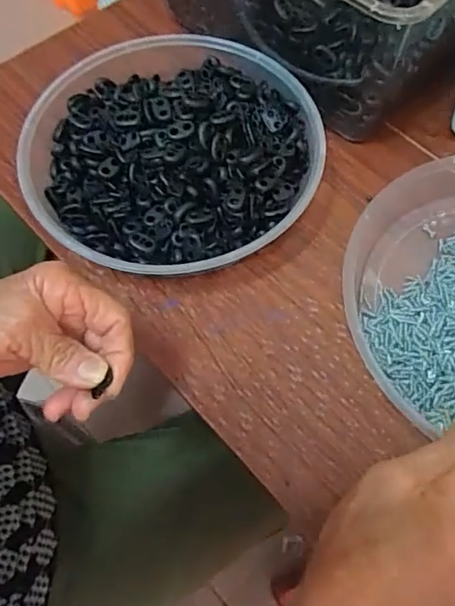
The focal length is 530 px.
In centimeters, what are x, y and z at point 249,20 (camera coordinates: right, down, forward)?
(1.8, -23.5, 42.5)

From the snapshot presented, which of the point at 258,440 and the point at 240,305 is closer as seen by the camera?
the point at 258,440

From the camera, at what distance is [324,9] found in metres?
0.40

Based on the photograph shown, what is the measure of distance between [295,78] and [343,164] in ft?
0.27

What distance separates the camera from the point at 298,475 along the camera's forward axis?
0.34 m

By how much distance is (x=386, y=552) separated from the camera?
8.63 inches

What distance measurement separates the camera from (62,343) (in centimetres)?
30.1

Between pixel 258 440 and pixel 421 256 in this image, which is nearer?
pixel 258 440

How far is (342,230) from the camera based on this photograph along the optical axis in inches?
16.16

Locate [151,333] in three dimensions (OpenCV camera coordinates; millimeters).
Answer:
(-54, 22, 383)

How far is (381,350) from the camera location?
358 millimetres

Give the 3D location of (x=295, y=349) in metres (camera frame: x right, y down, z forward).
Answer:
(0.048, 0.032, 0.373)

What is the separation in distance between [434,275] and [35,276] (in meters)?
0.28

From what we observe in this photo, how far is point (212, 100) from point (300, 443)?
0.848 ft

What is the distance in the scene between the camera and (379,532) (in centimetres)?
22.5

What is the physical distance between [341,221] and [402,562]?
0.862 ft

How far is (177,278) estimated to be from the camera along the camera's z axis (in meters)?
0.40

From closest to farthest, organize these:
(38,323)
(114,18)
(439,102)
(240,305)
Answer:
(38,323)
(240,305)
(439,102)
(114,18)

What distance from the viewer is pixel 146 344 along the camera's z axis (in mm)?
381

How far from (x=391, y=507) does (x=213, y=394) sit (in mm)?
161

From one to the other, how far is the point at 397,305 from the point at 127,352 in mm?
194

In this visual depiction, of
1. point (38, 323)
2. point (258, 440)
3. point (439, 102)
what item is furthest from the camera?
point (439, 102)

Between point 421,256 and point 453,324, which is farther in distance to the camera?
point 421,256
